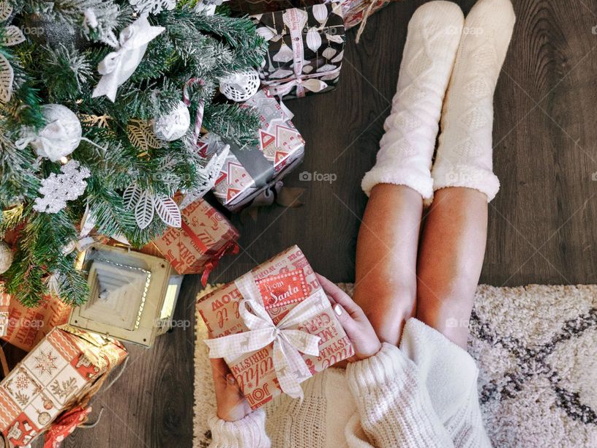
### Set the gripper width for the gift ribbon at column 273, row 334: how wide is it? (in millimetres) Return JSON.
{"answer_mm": 153}

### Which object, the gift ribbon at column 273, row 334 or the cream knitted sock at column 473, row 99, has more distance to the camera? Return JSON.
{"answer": "cream knitted sock"}

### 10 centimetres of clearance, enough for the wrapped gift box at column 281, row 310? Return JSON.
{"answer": false}

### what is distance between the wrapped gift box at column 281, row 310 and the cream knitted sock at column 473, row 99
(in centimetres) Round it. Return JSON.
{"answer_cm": 53}

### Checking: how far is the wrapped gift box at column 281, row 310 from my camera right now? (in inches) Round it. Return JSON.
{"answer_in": 40}

